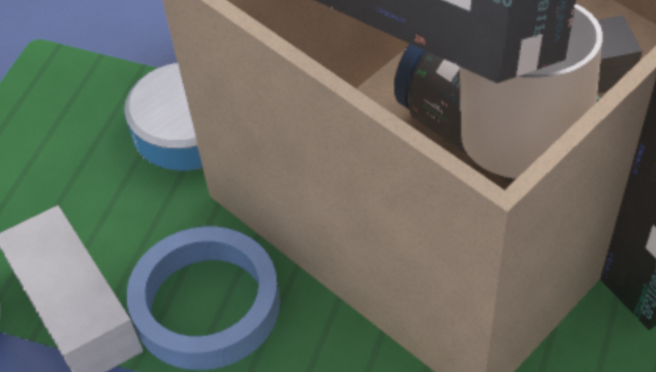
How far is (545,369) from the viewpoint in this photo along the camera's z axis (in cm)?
71.8

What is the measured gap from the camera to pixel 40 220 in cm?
76.3

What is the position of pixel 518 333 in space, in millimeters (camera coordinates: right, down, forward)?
(119, 93, 673)

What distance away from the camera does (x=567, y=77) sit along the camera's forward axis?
634mm

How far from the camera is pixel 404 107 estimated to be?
0.861 metres

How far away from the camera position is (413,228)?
2.014 ft

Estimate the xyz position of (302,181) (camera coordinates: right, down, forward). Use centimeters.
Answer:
(-1.6, -0.3, 68.4)

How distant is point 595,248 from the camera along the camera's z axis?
0.701 metres

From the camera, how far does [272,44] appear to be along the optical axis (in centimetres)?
60.5

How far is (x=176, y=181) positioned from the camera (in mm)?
832

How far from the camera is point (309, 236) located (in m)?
0.731

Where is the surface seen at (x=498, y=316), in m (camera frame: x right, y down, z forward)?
(0.097, 0.075, 0.617)
